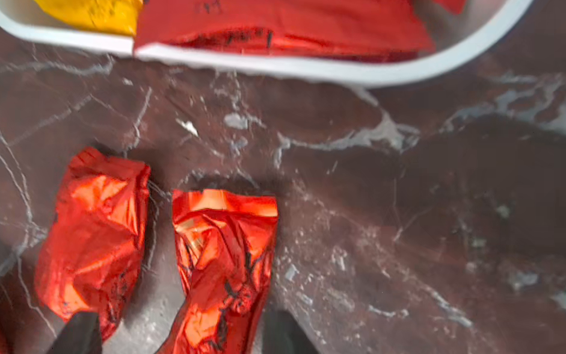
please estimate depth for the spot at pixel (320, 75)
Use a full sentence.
Judging by eye, the spot at pixel (320, 75) is 15.0 cm from the camera.
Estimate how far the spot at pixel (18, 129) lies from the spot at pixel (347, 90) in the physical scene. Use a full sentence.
The 3D distance between the spot at pixel (347, 90) and the spot at pixel (18, 129) comes to 20.4 cm.
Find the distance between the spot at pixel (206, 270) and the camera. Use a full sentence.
Measured from the camera, the spot at pixel (206, 270) is 19.8 cm away.
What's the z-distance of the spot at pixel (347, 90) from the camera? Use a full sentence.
The estimated depth of the spot at pixel (347, 90) from the camera is 21.4 cm.
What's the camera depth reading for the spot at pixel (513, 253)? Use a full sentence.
In camera coordinates, the spot at pixel (513, 253) has a depth of 20.7 cm.
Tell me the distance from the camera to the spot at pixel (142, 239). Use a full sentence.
The estimated depth of the spot at pixel (142, 239) from the camera is 20.4 cm.
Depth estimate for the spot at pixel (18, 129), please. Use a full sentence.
The spot at pixel (18, 129) lies at roughly 23.3 cm from the camera.
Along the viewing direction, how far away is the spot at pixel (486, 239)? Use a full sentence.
The spot at pixel (486, 239) lies at roughly 20.8 cm from the camera.
